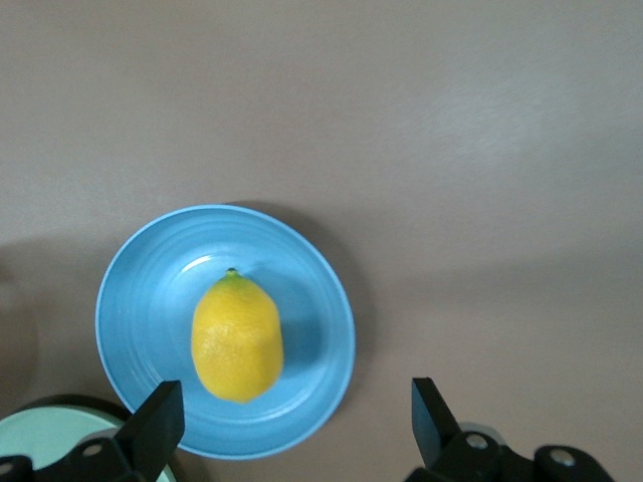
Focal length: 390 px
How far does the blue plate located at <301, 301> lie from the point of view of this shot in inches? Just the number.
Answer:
11.4
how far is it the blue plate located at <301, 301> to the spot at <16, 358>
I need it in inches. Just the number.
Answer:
10.3
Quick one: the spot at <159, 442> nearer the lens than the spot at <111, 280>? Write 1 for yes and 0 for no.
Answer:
1
